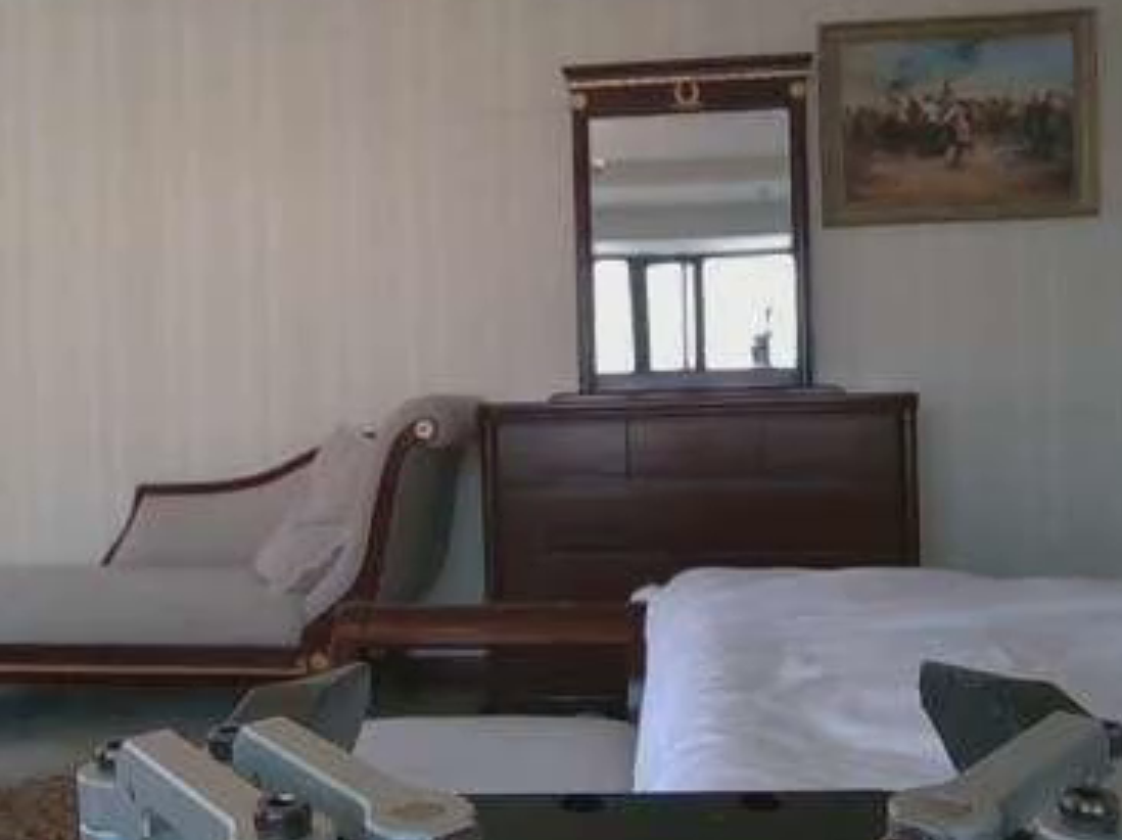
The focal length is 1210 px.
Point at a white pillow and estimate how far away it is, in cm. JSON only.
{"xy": [320, 525], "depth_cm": 321.4}
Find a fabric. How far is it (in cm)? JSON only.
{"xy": [41, 602], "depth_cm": 314.8}
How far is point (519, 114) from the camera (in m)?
3.670
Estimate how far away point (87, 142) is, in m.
3.808
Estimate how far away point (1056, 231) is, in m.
3.517
